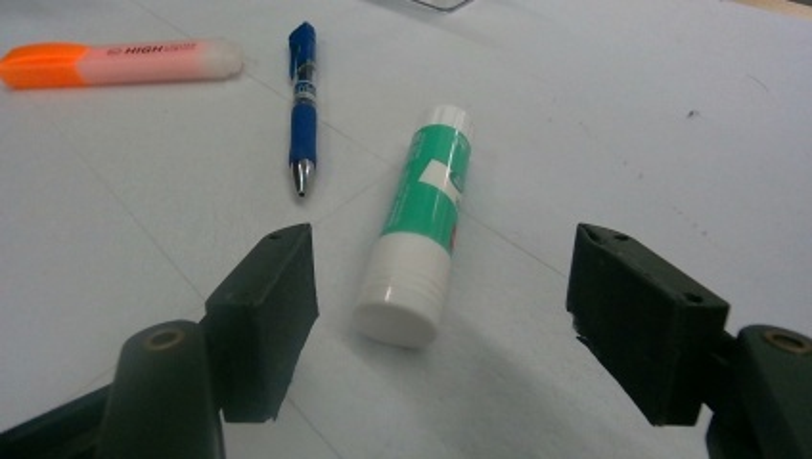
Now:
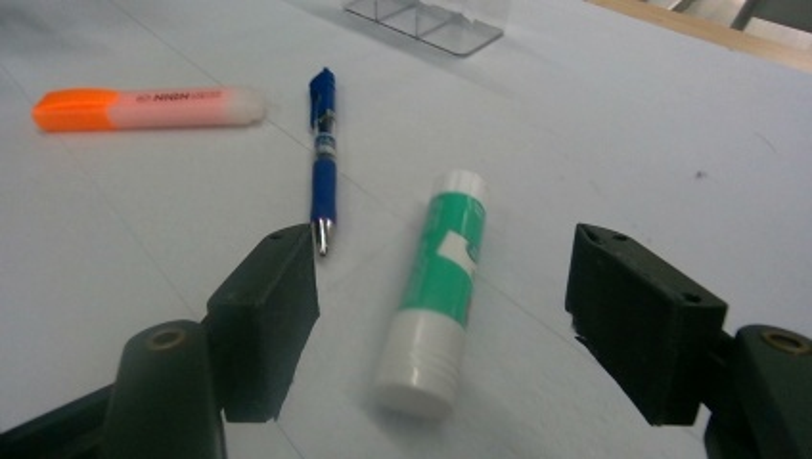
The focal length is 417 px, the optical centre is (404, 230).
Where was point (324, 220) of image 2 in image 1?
[303, 161]
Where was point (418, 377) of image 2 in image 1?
[398, 294]
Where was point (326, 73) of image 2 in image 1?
[306, 26]
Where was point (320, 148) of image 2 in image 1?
[299, 94]
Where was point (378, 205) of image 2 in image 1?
[360, 149]
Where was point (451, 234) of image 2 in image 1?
[433, 162]
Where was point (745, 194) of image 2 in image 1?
[739, 131]
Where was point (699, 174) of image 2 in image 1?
[692, 114]
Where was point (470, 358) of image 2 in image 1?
[456, 290]
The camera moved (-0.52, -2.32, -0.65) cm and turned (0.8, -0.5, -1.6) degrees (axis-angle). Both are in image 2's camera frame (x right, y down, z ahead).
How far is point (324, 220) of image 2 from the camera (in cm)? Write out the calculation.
Same point in image 1: (303, 161)
Lens distortion: small
With the camera's turn undone = (303, 161) rotated by (-0.8, 0.5, 1.6) degrees = (309, 164)
Disparity in y = 164 − 220 = -56 px
Pixels from centre = 164 − 230 = -66 px
Depth = (focal length × move down − pixels from centre × move ahead) ÷ disparity = (417 × (-2.32) − (-66) × (-0.65)) ÷ (-56) = (-967.44 − 42.9) ÷ (-56) = -1010.34 ÷ (-56) = 18.0 cm
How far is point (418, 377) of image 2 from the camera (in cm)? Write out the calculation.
Same point in image 1: (398, 294)
Lens distortion: small
With the camera's turn undone = (398, 294) rotated by (-0.8, 0.5, 1.6) degrees = (400, 300)
Disparity in y = 300 − 377 = -77 px
Pixels from centre = 300 − 230 = 70 px
Depth = (focal length × move down − pixels from centre × move ahead) ÷ disparity = (417 × (-2.32) − 70 × (-0.65)) ÷ (-77) = (-967.44 − (-45.5)) ÷ (-77) = -921.94 ÷ (-77) = 12.0 cm
